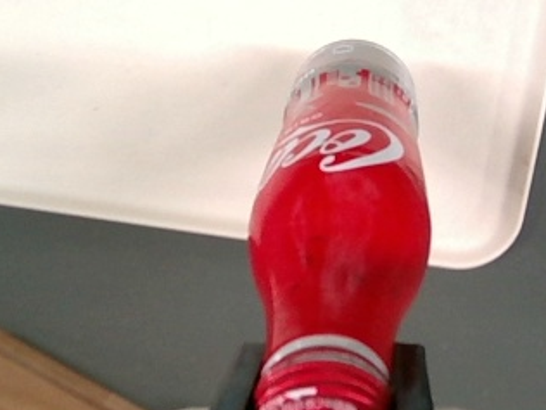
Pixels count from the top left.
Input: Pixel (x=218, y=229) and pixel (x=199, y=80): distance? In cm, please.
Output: 9 centimeters
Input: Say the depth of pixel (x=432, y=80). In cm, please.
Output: 35 centimeters
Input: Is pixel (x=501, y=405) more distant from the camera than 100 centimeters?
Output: no
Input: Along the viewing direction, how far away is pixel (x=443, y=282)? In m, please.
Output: 0.39 meters
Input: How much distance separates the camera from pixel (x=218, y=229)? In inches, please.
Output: 16 inches
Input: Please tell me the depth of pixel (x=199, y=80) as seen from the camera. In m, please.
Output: 0.37 meters
